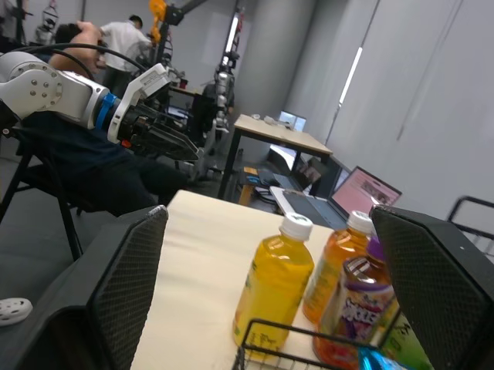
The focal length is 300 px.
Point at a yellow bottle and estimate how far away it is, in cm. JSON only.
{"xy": [282, 266], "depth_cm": 29.4}
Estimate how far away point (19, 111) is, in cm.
33.9
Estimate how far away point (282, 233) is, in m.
0.306
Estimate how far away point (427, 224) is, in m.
0.077
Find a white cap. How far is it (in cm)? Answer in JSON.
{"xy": [296, 227], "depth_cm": 29.5}
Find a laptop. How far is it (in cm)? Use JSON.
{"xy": [359, 190], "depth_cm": 124.7}
